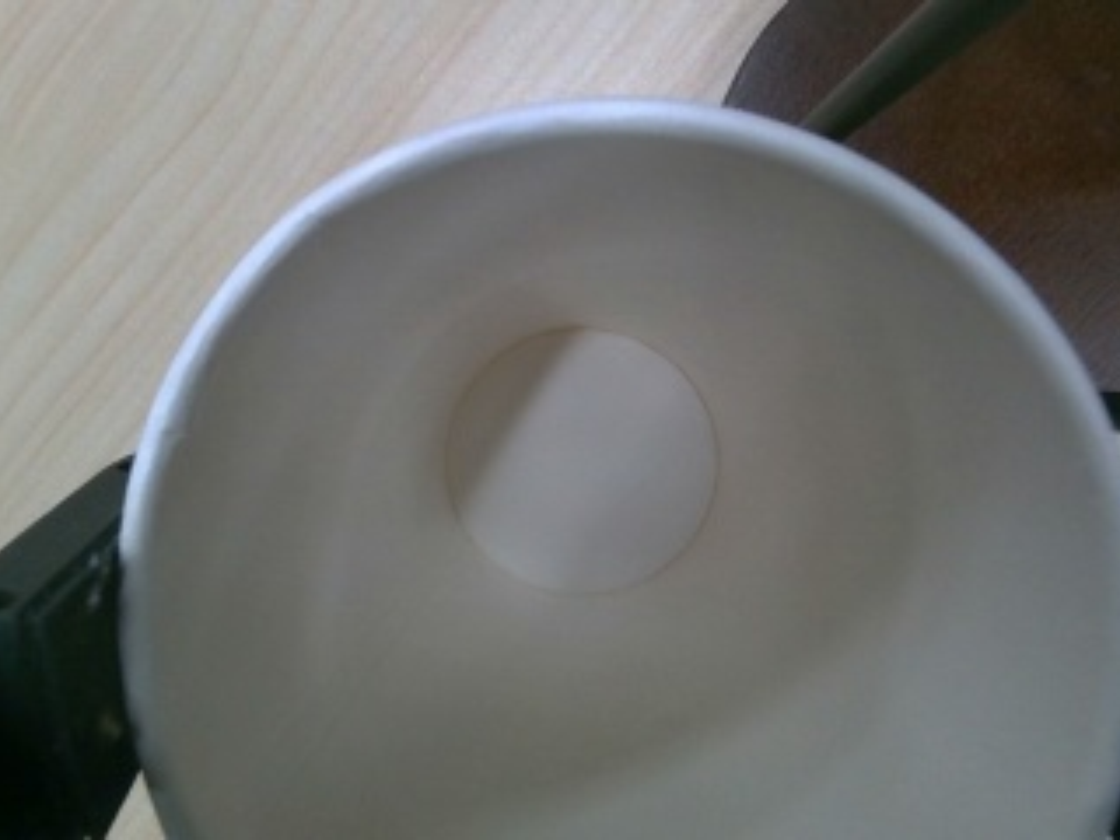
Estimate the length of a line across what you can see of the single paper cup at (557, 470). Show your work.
Physical span ≈ 8.1 cm
Edges: (138, 470), (1118, 470)
Apparent span = 1118 - 138 = 980 px
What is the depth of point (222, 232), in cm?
17.8
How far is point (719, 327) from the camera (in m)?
0.112
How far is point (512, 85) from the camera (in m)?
0.172
